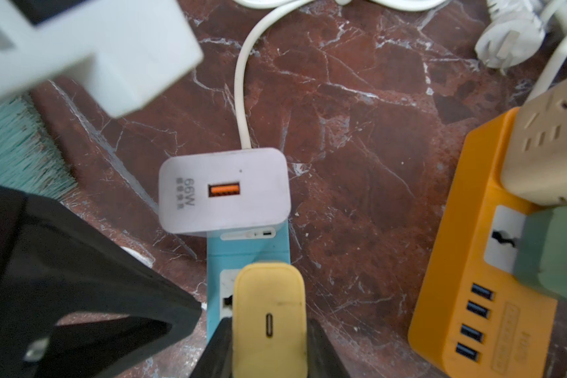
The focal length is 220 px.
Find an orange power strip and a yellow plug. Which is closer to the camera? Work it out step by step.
Orange power strip: pixel (481, 327), depth ≈ 12.0 cm
Yellow plug: pixel (269, 291), depth ≈ 8.5 cm
Depths: 8.5 < 12.0
Closer: yellow plug
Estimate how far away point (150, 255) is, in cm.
16.4
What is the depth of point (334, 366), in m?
0.067
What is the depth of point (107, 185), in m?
0.175
